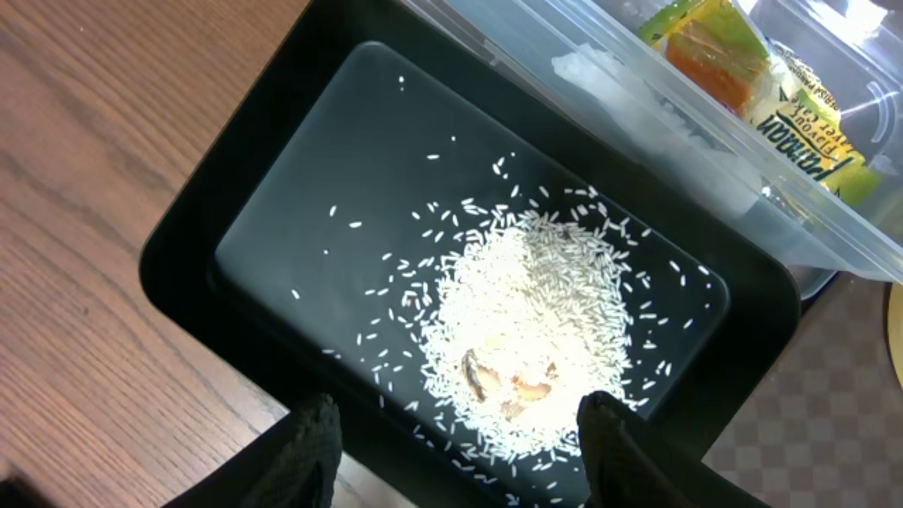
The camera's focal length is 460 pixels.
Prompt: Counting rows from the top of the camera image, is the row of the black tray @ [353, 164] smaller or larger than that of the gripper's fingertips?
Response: smaller

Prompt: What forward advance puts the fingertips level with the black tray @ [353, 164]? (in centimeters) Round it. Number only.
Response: 18

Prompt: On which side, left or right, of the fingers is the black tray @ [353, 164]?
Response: left

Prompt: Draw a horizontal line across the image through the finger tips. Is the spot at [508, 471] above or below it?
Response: below

